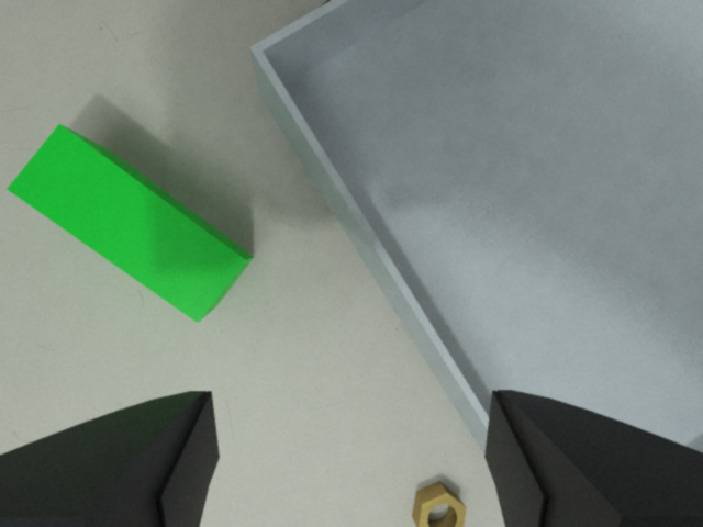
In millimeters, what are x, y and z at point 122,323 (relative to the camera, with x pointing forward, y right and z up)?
(244, -120, -31)

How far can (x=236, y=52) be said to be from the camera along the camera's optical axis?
24.7cm

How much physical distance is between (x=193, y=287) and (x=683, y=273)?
0.281m

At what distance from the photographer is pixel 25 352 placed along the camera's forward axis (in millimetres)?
239

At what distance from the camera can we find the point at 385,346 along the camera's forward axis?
26.4cm

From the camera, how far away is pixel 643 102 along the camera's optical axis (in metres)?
0.275

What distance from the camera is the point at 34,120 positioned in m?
0.235

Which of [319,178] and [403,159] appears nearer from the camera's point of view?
[319,178]

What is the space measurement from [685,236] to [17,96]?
378mm

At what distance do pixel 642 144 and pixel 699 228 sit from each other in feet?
0.208

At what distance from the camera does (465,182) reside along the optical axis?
10.33 inches

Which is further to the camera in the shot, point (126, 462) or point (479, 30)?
point (479, 30)

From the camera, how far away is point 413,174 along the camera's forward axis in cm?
25.8

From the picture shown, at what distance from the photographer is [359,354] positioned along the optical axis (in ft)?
0.860

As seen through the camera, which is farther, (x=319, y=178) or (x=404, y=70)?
(x=404, y=70)

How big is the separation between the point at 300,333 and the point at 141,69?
0.160m

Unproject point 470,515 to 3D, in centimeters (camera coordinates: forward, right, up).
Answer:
(27.5, 7.0, -14.8)
